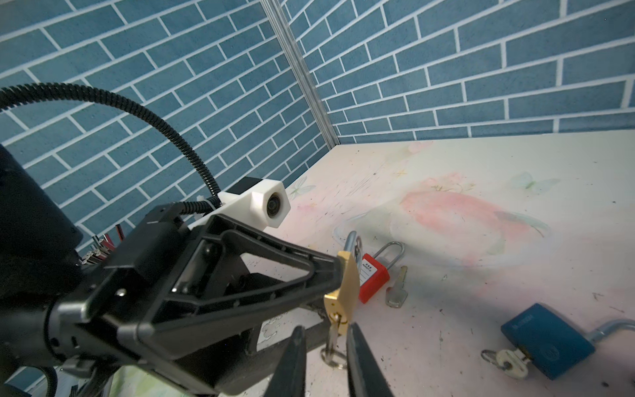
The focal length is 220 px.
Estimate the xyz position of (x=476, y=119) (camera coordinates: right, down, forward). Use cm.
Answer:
(29.3, -15.9, 42.9)

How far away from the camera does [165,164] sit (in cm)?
54.3

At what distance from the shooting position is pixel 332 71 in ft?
2.02

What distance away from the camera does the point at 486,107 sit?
1.327 feet

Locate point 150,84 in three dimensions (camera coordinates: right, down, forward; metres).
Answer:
(-0.388, -0.260, 0.503)

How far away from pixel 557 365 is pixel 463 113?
41.3cm

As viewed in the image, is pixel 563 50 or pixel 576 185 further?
pixel 563 50

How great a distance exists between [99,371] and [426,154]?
498mm

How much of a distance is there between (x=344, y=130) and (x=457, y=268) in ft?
1.91

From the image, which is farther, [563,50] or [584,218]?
[563,50]

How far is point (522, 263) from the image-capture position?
0.726 ft

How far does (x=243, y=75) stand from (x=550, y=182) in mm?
674

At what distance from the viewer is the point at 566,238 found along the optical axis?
0.718 ft

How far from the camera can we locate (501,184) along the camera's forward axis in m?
0.31

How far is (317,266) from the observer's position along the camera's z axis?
0.364 feet

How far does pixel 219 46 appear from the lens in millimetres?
566

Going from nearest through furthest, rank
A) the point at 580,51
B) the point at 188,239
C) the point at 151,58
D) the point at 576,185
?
the point at 188,239 < the point at 576,185 < the point at 580,51 < the point at 151,58
